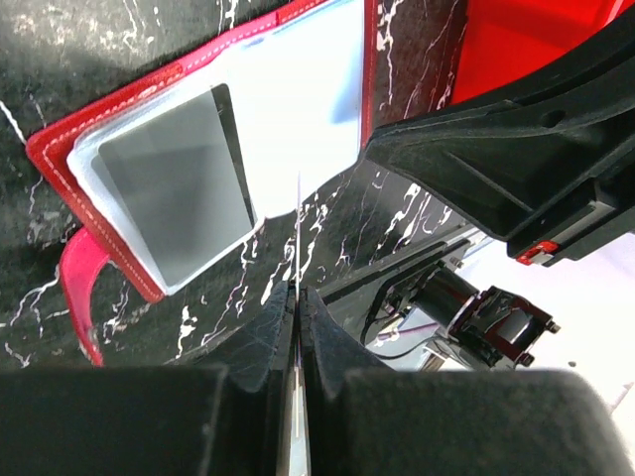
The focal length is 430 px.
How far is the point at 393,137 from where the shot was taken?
0.200 meters

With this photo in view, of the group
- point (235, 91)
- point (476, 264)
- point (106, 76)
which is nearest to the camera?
point (106, 76)

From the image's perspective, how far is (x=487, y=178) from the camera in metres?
0.194

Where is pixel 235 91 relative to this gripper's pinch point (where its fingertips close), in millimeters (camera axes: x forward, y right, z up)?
(17, -24, 76)

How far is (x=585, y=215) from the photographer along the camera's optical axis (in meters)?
0.174

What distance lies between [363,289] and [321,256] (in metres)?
0.121

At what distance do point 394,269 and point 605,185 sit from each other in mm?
296

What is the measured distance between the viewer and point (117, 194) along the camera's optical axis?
0.154 meters

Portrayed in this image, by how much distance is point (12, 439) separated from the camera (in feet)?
0.096

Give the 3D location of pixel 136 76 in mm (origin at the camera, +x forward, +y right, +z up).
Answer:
(144, -62, 55)

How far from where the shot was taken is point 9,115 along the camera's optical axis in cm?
12.3

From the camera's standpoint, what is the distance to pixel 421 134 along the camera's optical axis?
193mm

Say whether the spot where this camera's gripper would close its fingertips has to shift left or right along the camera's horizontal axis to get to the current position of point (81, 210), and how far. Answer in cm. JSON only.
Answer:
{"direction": "left", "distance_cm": 7.8}

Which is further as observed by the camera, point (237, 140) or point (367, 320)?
point (367, 320)

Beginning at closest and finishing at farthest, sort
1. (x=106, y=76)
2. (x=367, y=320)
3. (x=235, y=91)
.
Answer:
(x=106, y=76), (x=235, y=91), (x=367, y=320)

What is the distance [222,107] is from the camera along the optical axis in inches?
6.52

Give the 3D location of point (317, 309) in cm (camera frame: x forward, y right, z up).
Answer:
(11.7, 0.0, -2.0)

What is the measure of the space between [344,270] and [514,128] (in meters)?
0.216

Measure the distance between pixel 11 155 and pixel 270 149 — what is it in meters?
0.102

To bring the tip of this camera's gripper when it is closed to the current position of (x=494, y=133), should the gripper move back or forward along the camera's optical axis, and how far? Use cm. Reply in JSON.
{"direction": "forward", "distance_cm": 2.7}

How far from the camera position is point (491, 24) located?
0.257 meters

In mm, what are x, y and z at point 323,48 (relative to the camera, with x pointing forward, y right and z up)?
(187, 3, 83)

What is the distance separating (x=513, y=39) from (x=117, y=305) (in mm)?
262

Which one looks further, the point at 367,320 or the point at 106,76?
the point at 367,320

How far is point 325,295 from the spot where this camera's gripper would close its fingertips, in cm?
22.3

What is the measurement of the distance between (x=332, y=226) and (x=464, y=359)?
26.6 cm

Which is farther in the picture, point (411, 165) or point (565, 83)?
point (411, 165)
